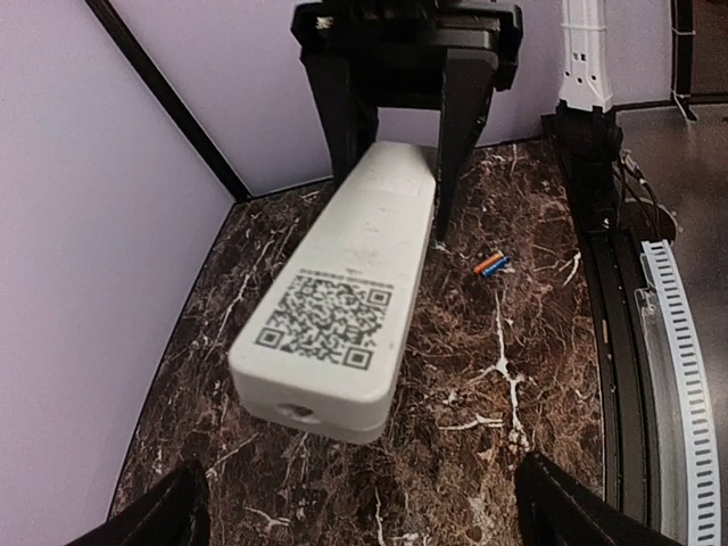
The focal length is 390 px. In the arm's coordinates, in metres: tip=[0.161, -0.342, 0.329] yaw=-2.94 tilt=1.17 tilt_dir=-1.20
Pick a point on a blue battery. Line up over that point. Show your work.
Blue battery: pixel (502, 262)
Going straight down, the gripper lands at: (489, 526)
Error right in the image ≈ 0.076 m
Error up in the image ≈ 0.315 m
Image right, in the arm's axes = (cos(yaw), sin(yaw)) = (cos(-2.94), sin(-2.94)) = (-0.980, -0.200)
Image up, in the arm's axes = (-sin(yaw), cos(yaw)) = (0.200, -0.980)
Move = error right · image right + error up · image up = 0.076 · (-0.980, -0.200) + 0.315 · (0.200, -0.980) = (-0.011, -0.324) m
Target = tip + move = (0.161, -0.342) + (-0.011, -0.324) = (0.150, -0.666) m
Distance to move = √((-0.011)² + (-0.324)²) = 0.324 m
Lined up already (within 0.02 m)? 0.324 ≥ 0.02, so no
